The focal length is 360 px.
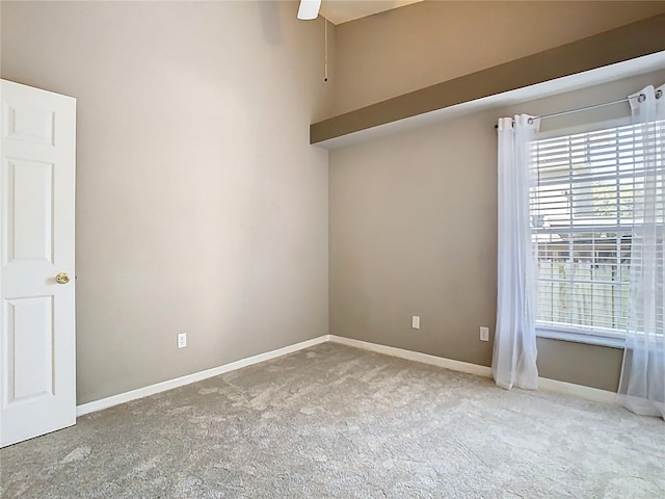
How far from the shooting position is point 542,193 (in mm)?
2963

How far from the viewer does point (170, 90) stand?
293cm

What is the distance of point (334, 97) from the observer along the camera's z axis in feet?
14.8

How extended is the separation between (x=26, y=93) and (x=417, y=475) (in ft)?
9.95

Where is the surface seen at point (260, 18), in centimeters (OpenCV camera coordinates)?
(-72, -231, 360)

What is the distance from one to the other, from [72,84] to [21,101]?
411mm

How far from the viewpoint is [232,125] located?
3387 mm

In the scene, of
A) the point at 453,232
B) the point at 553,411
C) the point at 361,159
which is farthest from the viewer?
the point at 361,159

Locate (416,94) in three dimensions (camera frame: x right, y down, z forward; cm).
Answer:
(76, -142, 328)

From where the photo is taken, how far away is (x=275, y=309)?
12.6ft

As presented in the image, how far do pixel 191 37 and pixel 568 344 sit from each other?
398 centimetres

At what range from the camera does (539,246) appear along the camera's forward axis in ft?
9.78

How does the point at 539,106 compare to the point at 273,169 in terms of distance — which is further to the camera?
the point at 273,169

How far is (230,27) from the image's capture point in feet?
10.9

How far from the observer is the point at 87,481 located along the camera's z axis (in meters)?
1.74

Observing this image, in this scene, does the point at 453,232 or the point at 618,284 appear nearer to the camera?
the point at 618,284

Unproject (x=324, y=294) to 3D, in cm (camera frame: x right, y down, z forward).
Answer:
(-10, 56, 444)

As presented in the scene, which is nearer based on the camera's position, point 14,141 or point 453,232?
point 14,141

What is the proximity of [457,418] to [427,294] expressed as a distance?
1.41 metres

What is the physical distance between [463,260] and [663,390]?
1.62 metres

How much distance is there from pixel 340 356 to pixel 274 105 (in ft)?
8.97

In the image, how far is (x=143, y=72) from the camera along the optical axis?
2766 mm

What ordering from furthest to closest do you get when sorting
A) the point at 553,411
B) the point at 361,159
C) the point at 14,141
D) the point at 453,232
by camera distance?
the point at 361,159 → the point at 453,232 → the point at 553,411 → the point at 14,141
